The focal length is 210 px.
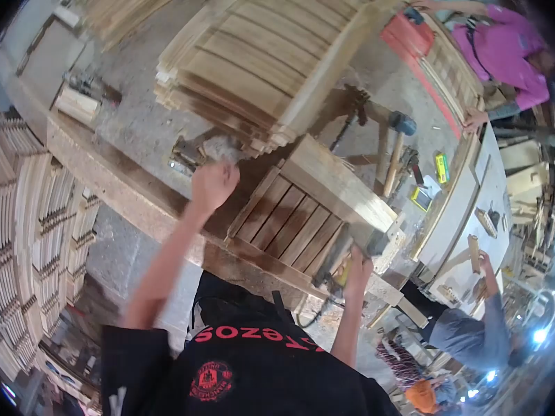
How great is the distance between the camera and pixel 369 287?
28.26 inches

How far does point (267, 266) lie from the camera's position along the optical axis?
634 millimetres

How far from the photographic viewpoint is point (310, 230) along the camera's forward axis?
0.638 m

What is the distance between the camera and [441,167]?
0.706 m

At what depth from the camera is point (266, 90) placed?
338mm

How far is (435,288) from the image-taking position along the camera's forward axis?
32.10 inches

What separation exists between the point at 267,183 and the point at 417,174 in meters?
0.511

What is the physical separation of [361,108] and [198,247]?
0.614 m

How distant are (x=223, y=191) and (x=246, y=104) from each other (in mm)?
176

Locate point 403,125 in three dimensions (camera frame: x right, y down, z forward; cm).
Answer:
(42.6, -28.1, 59.7)

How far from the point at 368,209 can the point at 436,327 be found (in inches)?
38.77

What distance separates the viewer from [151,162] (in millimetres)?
529

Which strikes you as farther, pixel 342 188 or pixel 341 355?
pixel 342 188

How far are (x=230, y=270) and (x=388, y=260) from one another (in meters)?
0.585

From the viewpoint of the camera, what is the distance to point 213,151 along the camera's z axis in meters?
0.555

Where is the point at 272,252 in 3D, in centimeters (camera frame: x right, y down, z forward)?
(-1.4, 13.3, 63.7)

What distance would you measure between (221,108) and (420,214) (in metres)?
0.842

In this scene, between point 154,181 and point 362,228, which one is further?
point 154,181

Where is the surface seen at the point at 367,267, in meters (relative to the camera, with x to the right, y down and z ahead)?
(0.211, 0.140, 0.458)

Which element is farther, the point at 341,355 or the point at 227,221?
the point at 227,221

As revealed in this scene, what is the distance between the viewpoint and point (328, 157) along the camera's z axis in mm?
575
